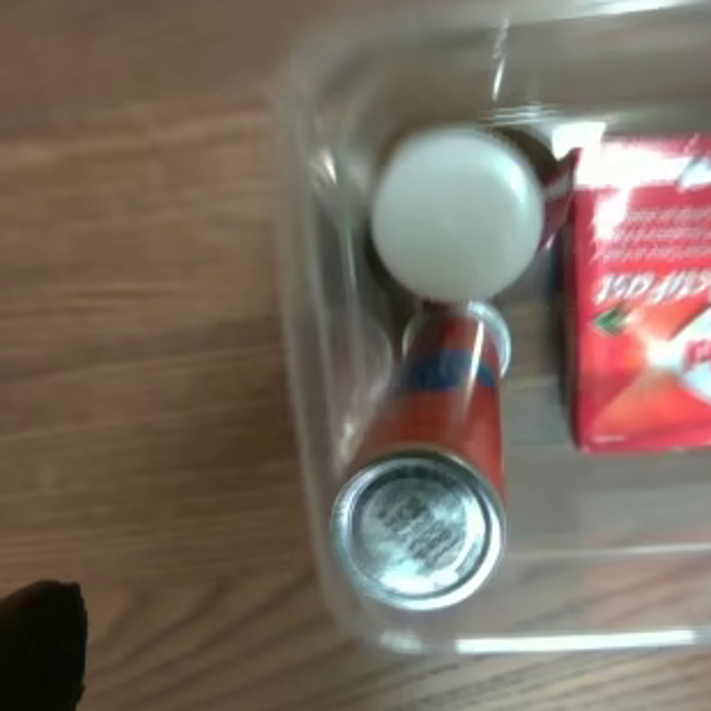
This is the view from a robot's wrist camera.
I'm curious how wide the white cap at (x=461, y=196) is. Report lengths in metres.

About 0.028 m across.

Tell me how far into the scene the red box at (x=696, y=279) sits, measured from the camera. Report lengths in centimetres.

Estimated at 20.6 cm.

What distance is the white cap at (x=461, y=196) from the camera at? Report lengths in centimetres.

The camera is 12.3 cm from the white cap at (x=461, y=196).

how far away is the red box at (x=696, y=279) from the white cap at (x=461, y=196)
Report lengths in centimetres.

approx 10.6 cm

